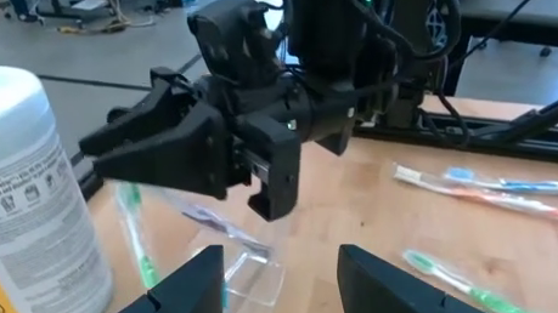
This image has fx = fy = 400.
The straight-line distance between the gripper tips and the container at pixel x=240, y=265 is twelve inches.
